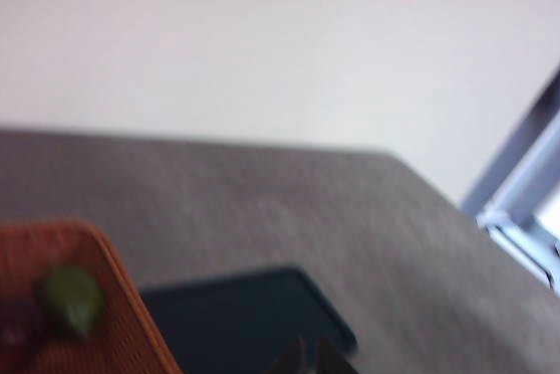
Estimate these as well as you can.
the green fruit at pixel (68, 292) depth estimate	415 millimetres
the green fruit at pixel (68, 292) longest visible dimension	73 millimetres
